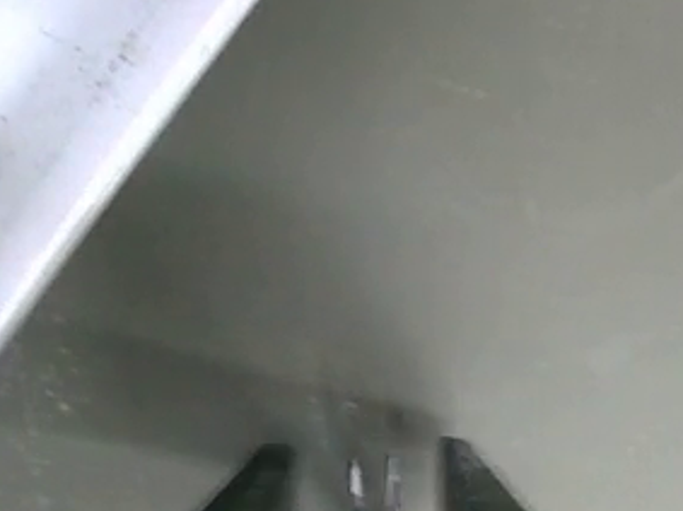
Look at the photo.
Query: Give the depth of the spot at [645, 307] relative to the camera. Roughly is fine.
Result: 15 centimetres
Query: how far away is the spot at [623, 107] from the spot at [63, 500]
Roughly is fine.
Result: 10 centimetres
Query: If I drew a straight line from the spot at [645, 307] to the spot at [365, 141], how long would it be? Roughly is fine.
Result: 5 centimetres
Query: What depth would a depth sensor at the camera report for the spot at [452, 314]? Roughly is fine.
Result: 14 centimetres
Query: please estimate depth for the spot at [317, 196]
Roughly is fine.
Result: 13 centimetres
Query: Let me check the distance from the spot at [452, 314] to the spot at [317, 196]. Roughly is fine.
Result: 3 centimetres
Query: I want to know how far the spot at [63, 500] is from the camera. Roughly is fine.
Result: 15 centimetres
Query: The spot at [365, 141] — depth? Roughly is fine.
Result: 13 centimetres
